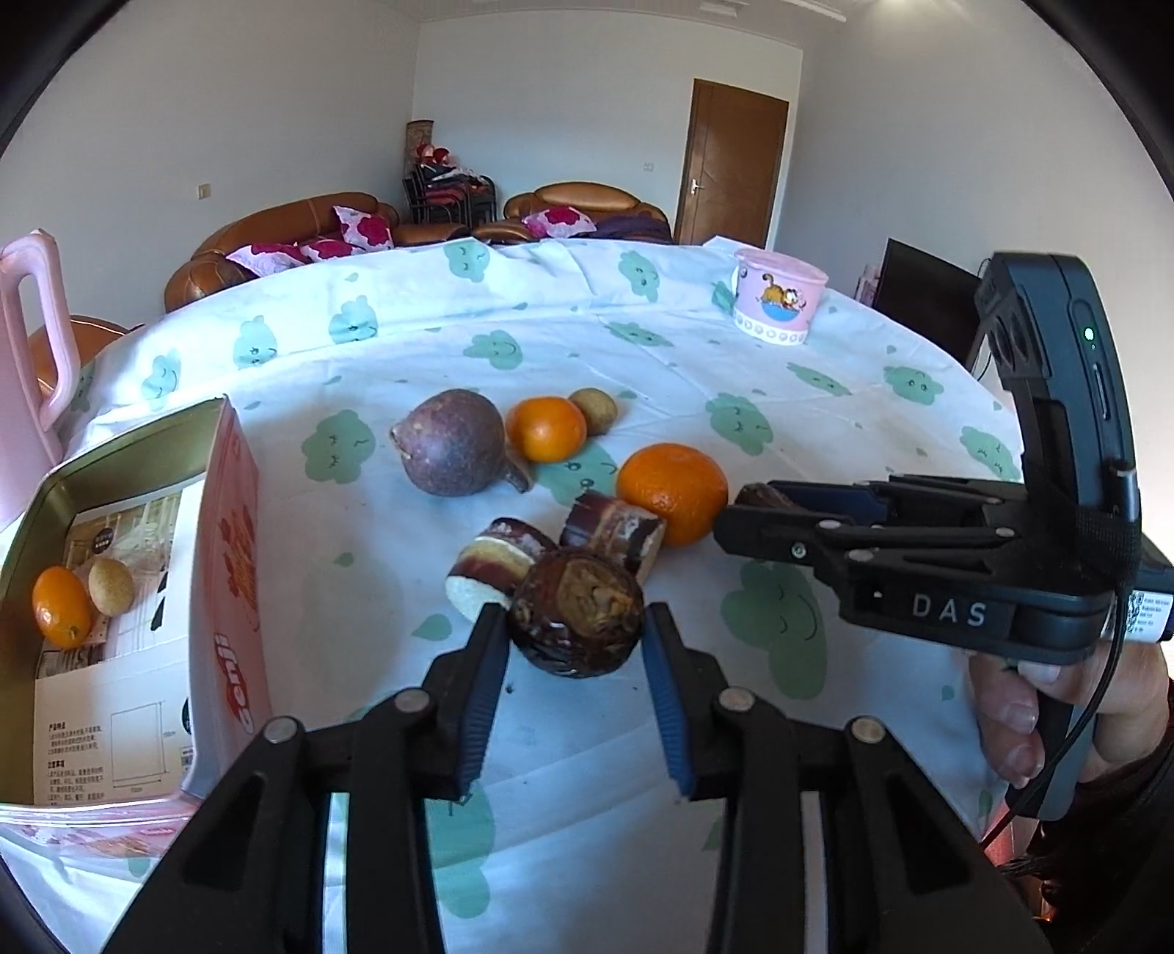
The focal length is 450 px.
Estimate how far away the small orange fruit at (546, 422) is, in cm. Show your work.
Actual size ≈ 3.2 cm
Edges: (546, 396), (546, 462)
Apparent size = 462 - 396 = 66 px
Depth = focal length · actual size / apparent size = 450 · 3.2 / 66 = 21.8 cm
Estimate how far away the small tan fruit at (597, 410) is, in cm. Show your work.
Actual size ≈ 2.6 cm
Edges: (585, 387), (608, 429)
Apparent size = √((608 - 585)² + (429 - 387)²) = 48 px
Depth = focal length · actual size / apparent size = 450 · 2.6 / 48 = 24.4 cm
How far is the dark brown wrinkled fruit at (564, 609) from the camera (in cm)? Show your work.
Actual size ≈ 3.4 cm
Edges: (519, 587), (634, 644)
Apparent size = √((634 - 519)² + (644 - 587)²) = 128 px
Depth = focal length · actual size / apparent size = 450 · 3.4 / 128 = 12.0 cm
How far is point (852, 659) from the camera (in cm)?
14.6
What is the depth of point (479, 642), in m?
0.096
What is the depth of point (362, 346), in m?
0.322
